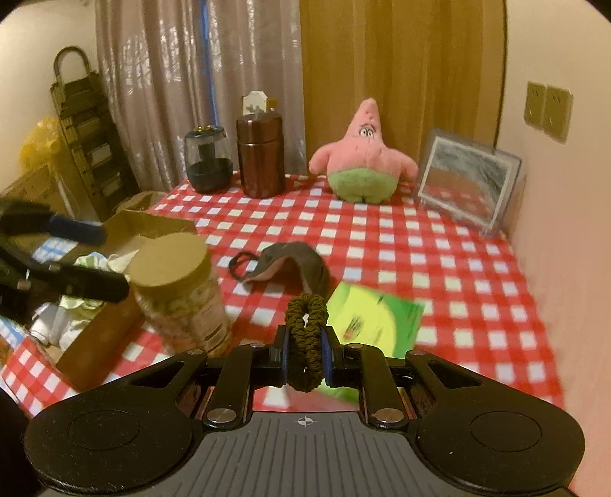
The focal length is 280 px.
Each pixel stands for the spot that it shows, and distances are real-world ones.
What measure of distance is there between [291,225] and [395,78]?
0.434 metres

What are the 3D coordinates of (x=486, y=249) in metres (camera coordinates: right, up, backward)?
(0.348, 0.028, -0.472)

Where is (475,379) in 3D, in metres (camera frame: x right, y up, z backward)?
(0.048, -0.032, -0.066)

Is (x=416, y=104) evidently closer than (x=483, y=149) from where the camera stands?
No

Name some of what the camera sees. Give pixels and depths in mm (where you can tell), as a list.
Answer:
- brown canister [262, 153]: 610 mm
- dark-based glass jar [208, 161]
- dark eye mask [298, 261]: 345 mm
- dark olive scrunchie [307, 325]
- pink star plush [363, 157]: 552 mm
- cardboard box [115, 268]

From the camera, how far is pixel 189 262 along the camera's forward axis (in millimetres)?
270

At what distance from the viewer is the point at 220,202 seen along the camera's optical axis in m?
0.663

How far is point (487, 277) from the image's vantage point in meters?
0.413

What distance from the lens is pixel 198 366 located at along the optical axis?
0.259 ft

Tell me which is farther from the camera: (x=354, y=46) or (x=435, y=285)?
(x=354, y=46)

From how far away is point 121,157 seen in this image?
1.907 m

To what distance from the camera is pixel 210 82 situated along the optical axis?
1417 millimetres

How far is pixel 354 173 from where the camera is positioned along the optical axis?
567 millimetres

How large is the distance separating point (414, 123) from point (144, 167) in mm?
2102

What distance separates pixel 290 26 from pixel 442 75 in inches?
43.25

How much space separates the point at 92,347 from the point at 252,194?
0.497 m

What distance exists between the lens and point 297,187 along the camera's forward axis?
700 mm

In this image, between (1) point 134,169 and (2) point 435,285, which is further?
(1) point 134,169
